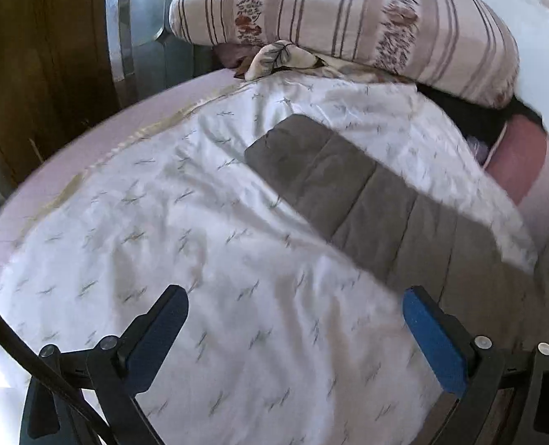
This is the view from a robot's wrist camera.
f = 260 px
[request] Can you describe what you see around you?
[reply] I'm looking at what seems to be a bed covered with a white sheet that has a small repeating pattern. A grey-brown piece of fabric, probably a garment, lies across it, and a patterned pillow or cushion is at the far side. My two dark gripper fingers are at the bottom of the view.
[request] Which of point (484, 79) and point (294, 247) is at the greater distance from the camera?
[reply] point (484, 79)
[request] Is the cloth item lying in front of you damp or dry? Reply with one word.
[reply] Unknown
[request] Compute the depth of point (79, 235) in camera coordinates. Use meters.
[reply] Its depth is about 0.205 m.
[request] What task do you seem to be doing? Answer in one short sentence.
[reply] I seem to be handling a garment on a bed, perhaps to fold or pick it up.
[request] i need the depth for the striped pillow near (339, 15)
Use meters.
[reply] Around 0.338 m.
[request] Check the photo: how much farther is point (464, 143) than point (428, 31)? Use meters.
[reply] Around 0.098 m, I think.
